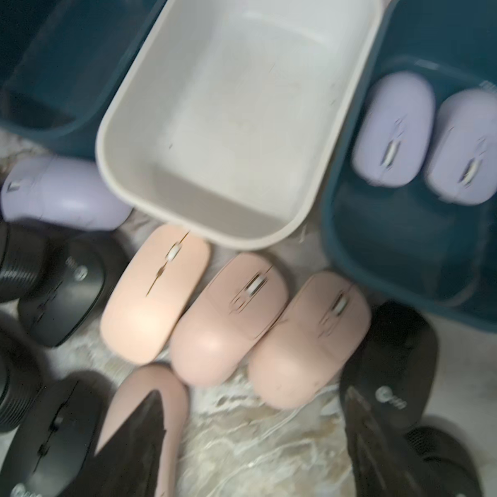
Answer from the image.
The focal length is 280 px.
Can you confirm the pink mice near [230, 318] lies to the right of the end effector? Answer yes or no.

no

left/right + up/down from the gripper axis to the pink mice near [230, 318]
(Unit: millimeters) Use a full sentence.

The sideways and vertical offset from the gripper's axis to the pink mice near [230, 318] is 20 millimeters left and 48 millimeters down.

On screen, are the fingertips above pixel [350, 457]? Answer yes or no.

Yes.

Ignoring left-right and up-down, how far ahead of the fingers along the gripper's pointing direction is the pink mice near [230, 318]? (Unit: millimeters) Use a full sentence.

In the pointing direction, the distance still to close between the jaws and the pink mice near [230, 318] is 100 millimeters.

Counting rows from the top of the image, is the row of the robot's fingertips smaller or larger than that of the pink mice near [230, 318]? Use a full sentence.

The row number is larger for the robot's fingertips.

